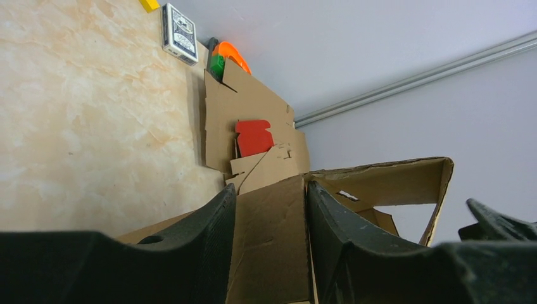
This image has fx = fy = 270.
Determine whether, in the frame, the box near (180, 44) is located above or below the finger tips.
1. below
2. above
2

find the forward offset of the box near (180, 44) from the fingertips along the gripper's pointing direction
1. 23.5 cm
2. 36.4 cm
2

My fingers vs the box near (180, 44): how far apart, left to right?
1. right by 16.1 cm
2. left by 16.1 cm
2

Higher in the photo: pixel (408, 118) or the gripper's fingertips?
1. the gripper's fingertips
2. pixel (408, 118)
2

